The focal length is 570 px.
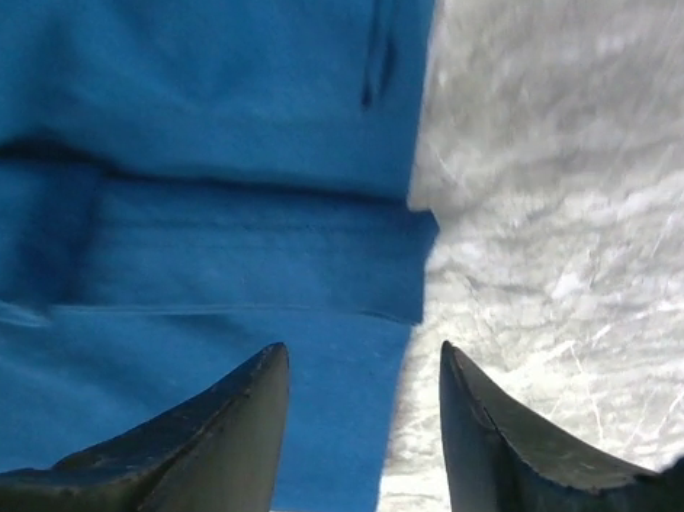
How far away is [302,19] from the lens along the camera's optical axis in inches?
5.84

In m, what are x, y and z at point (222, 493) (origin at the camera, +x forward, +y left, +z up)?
(0.091, 0.019, -0.038)

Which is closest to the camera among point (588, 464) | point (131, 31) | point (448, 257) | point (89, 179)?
point (588, 464)

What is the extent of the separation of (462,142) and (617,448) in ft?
0.561

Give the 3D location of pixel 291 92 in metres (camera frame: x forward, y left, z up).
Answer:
(0.158, 0.013, 0.044)

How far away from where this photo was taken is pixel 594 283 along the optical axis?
19.8 cm

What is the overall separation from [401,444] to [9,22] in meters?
0.213

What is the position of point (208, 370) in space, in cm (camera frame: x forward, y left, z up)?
(21.9, 5.1, -4.4)

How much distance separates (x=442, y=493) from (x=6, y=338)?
8.13 inches

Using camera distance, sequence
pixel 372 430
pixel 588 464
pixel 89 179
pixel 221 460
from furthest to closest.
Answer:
pixel 372 430
pixel 89 179
pixel 221 460
pixel 588 464

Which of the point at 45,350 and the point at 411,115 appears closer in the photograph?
the point at 411,115

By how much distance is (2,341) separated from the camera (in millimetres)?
215

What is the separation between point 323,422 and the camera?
23.3cm

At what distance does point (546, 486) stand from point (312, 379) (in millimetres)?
168

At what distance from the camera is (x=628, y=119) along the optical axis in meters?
0.164

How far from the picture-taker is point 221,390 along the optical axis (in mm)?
111

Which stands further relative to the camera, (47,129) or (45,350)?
(45,350)

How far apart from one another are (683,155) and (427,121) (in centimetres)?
7.9

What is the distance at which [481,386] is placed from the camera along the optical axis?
11.0cm

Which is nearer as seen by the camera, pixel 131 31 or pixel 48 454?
pixel 131 31

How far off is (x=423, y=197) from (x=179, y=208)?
0.076 m

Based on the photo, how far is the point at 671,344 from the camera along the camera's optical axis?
21.1cm

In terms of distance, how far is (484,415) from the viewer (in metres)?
0.093
